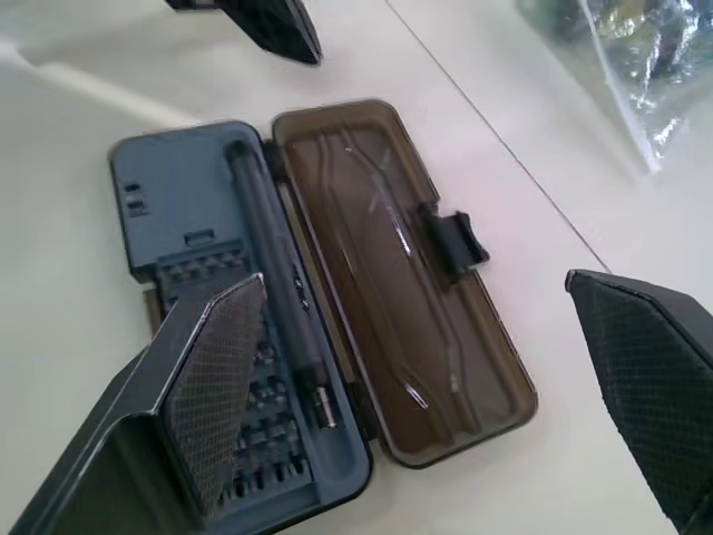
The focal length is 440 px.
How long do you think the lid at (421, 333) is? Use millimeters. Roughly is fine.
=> Approximately 223 mm.
